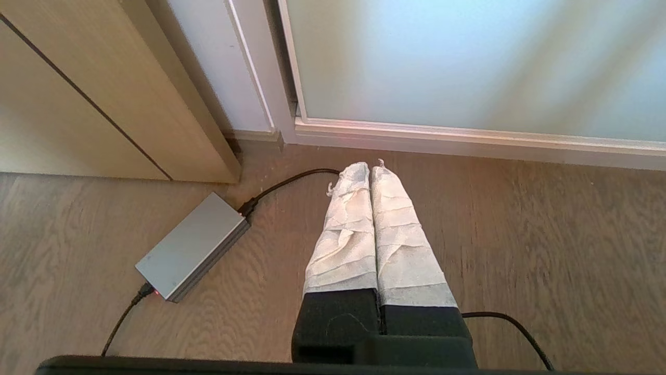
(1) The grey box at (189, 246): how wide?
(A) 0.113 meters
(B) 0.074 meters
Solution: (A)
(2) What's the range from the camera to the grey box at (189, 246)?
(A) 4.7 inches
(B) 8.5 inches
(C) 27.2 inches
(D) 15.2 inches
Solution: (C)
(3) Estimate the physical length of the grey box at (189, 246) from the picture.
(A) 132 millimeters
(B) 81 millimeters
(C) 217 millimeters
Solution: (C)
